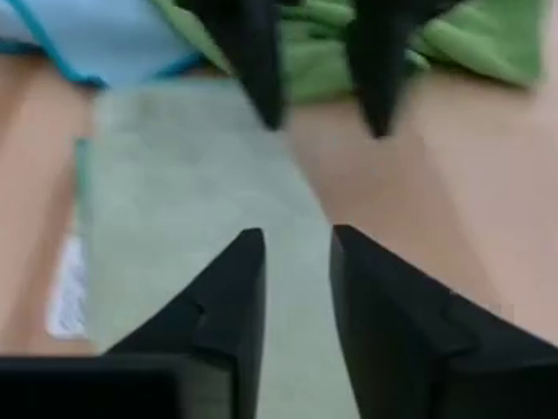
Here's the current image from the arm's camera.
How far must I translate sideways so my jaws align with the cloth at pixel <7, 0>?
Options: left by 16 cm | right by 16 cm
left by 16 cm
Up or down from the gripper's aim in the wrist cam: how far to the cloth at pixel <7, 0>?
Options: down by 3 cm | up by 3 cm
up by 3 cm
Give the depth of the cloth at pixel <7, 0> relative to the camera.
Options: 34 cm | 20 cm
34 cm
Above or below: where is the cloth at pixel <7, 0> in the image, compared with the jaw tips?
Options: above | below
above
